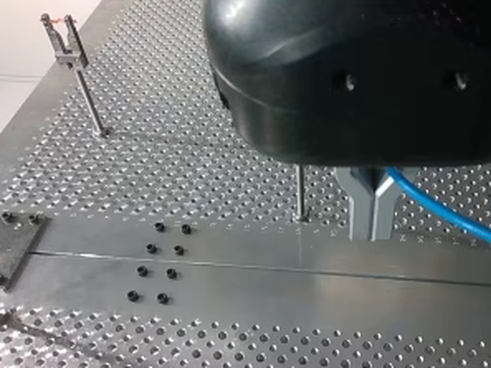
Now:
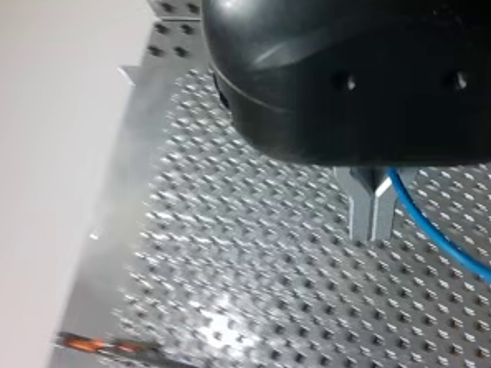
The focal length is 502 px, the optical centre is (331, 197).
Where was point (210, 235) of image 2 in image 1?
out of view
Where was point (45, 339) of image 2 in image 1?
out of view
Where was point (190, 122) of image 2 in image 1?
out of view
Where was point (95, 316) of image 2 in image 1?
out of view
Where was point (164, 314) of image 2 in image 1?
out of view
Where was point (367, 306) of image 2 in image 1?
out of view
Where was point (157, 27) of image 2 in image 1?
out of view
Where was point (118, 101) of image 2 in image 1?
out of view
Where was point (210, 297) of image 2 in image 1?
out of view
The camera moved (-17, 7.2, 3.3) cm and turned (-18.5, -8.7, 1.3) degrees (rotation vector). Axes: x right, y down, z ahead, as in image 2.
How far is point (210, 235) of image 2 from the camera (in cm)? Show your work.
Match in image 1: out of view, so can't triangulate
Estimated depth ≈ 45.4 cm
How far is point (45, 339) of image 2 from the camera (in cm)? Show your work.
Match in image 1: out of view, so can't triangulate
Estimated depth ≈ 44.5 cm
